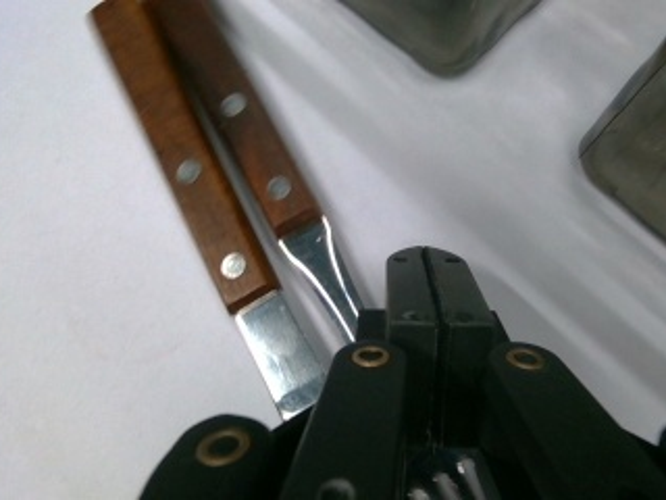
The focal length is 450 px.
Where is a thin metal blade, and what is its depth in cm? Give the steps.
Location: (292, 371)
Edge pixels: (259, 365), (307, 341)
Size in the image = sqrt((307 - 259)**2 + (365 - 341)**2) = 54 px
True size ~ 1.3 cm
Distance from the camera = focal length * true size / size in the image = 450 * 1.3 / 54 = 10.8 cm
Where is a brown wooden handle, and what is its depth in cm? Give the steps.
Location: (215, 217)
Edge pixels: (159, 162), (204, 140)
Size in the image = sqrt((204 - 159)**2 + (162 - 140)**2) = 50 px
True size ~ 1.2 cm
Distance from the camera = focal length * true size / size in the image = 450 * 1.2 / 50 = 10.8 cm
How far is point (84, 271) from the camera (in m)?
0.12
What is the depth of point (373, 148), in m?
0.12
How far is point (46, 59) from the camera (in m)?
0.14
